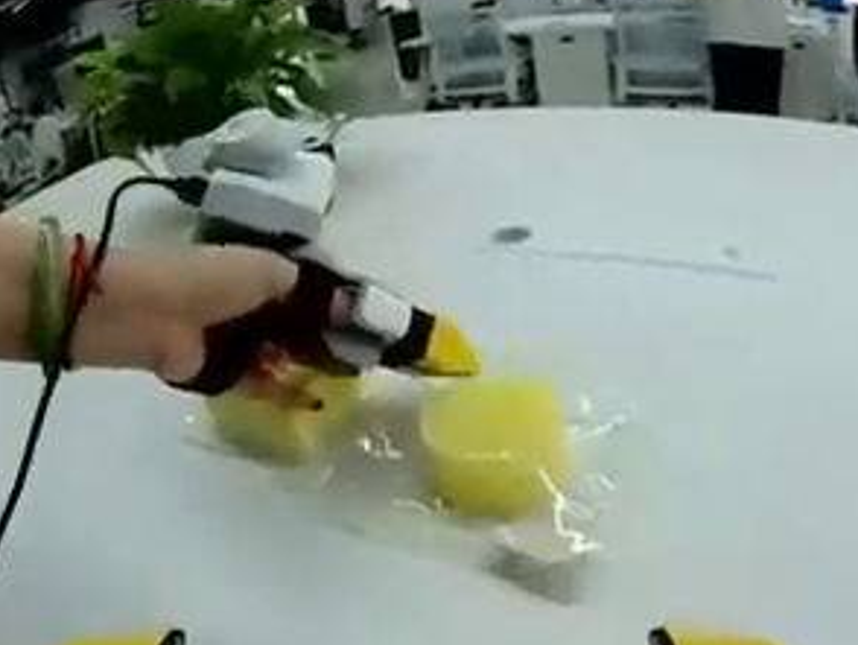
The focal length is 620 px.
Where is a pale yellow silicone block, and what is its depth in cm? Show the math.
Location: (491, 427)
Opposite edges: (487, 376), (505, 518)
Size in pixels = sqrt((505 - 487)^2 + (518 - 376)^2) = 143 px
Actual size ≈ 7.7 cm
Depth = focal length * actual size / size in pixels = 620 * 7.7 / 143 = 33.4 cm
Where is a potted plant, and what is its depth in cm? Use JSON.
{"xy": [214, 56], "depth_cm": 68.9}
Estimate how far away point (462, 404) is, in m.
0.33
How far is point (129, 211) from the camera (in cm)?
101.3
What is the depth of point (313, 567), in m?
0.30
